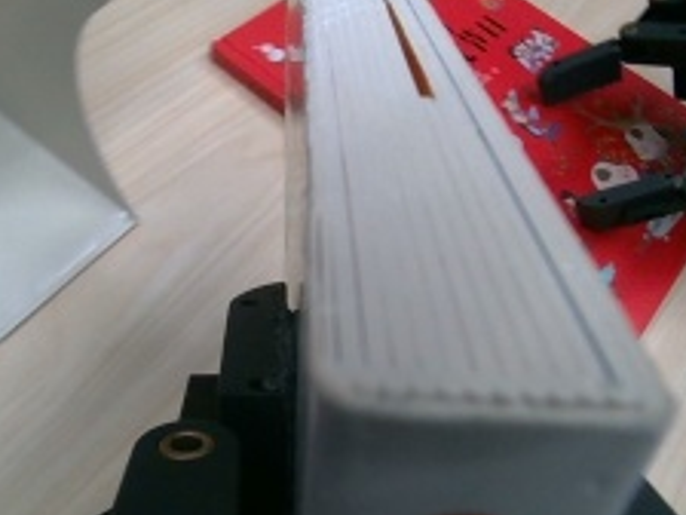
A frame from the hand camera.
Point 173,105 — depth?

About 0.325 meters.

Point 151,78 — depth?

About 0.331 meters.

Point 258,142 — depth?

About 0.325 meters.

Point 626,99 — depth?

About 0.385 meters.

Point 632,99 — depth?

About 0.386 meters.

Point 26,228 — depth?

About 0.270 meters.

